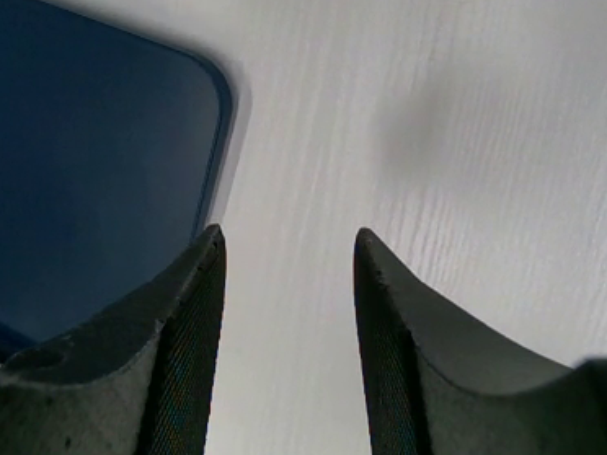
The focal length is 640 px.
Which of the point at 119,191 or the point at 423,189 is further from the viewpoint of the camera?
the point at 119,191

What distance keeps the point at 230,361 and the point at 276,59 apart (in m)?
0.137

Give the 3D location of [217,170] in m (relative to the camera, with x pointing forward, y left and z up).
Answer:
(0.269, 0.036, 0.024)

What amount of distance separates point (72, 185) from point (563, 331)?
0.221m

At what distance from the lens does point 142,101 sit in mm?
273

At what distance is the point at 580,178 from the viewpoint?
225 millimetres

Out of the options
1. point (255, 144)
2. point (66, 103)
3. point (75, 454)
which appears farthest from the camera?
point (66, 103)

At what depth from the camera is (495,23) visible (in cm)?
21.9

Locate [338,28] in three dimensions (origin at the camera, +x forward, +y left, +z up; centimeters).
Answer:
(23.8, -1.3, 7.6)

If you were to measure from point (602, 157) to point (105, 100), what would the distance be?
0.204m

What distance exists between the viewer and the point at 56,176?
300 mm

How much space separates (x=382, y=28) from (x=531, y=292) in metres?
0.113

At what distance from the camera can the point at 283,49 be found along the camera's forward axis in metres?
0.247

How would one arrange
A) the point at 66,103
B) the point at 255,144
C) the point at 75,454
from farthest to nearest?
the point at 66,103
the point at 255,144
the point at 75,454

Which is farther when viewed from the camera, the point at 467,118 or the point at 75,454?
the point at 467,118

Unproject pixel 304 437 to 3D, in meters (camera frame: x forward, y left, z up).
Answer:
(0.295, 0.000, -0.093)

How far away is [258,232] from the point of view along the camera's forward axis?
274 mm

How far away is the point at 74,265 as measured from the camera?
312mm

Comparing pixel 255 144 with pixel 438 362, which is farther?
pixel 255 144

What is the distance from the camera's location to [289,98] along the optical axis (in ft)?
0.828

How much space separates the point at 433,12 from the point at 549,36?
41mm

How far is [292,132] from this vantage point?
256 mm

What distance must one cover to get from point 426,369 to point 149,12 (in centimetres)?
23.1
